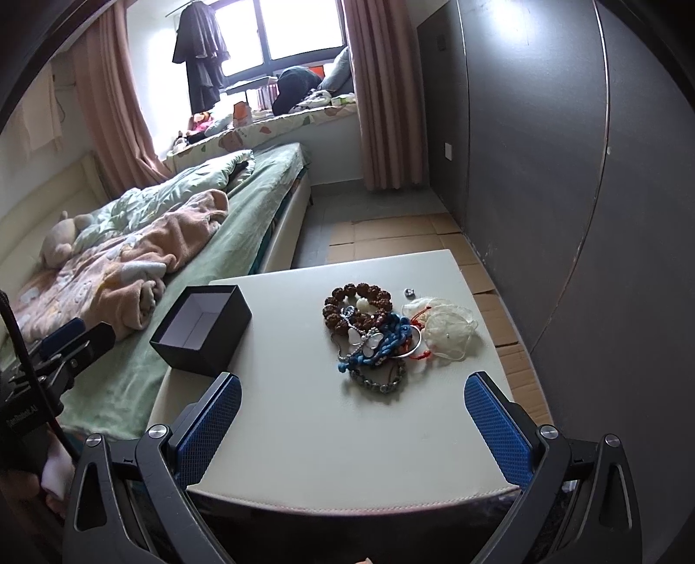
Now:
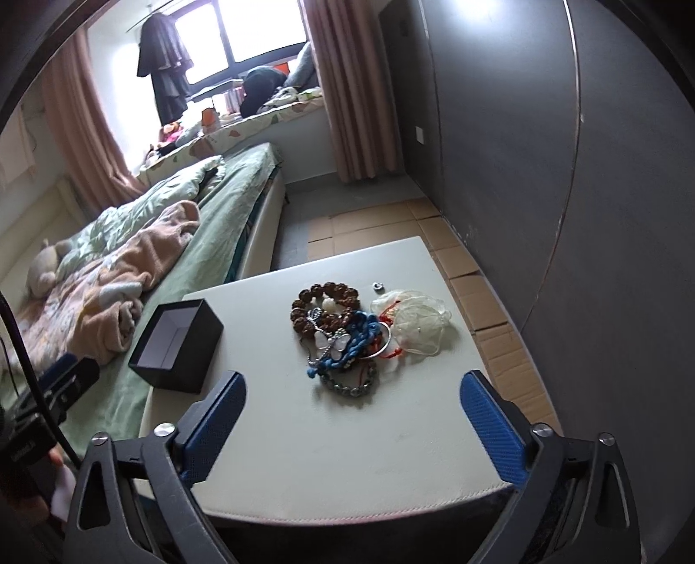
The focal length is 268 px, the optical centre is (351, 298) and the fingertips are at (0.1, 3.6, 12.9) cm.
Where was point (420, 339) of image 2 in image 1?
[448, 344]
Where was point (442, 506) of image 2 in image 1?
[458, 502]
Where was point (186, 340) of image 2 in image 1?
[216, 323]
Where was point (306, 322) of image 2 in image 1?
[340, 319]
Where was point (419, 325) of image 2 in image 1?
[447, 331]
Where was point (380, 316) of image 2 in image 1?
[411, 320]
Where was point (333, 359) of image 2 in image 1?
[365, 355]
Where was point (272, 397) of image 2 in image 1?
[299, 388]
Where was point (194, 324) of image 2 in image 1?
[226, 308]
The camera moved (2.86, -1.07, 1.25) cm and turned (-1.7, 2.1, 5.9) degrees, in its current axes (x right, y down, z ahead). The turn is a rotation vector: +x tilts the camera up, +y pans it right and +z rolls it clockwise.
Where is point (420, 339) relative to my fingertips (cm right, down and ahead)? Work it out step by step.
In image 1: (448, 344)
Lens distortion: too large to triangulate
Depth by eye ≈ 26.8 cm
Right of the camera ≈ 7.1 cm
Down from the camera ≈ 4.2 cm
Offset = (right, down, depth) - fingertips = (7.1, 4.2, 26.8) - (0.1, 3.6, 12.9) = (7.0, 0.6, 13.9) cm
Between the fingers? no
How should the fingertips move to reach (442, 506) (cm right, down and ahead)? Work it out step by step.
In image 1: (458, 502)
Lens distortion: too large to triangulate
Depth by eye ≈ 15.6 cm
Right of the camera ≈ 7.2 cm
Down from the camera ≈ 16.6 cm
Offset = (right, down, depth) - fingertips = (7.2, 16.6, 15.6) - (0.1, 3.6, 12.9) = (7.1, 13.0, 2.7) cm
Between the fingers? no
